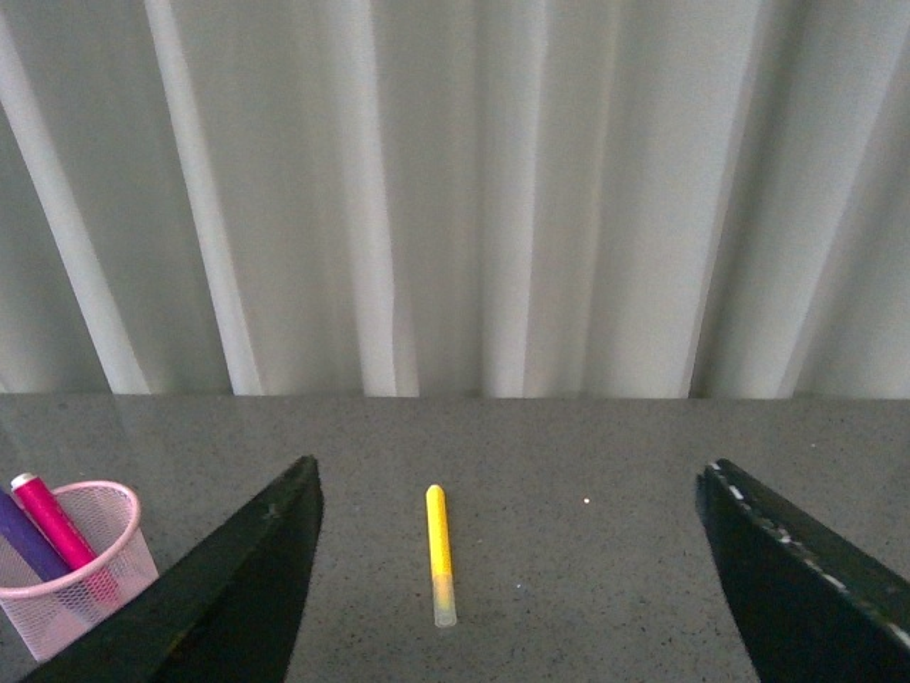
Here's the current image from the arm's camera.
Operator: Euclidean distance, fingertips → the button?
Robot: No button in view, so I can't say.
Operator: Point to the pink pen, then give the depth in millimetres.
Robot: (56, 521), 354mm
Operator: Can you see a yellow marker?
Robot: Yes
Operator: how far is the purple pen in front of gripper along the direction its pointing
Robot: About 159mm along the axis.
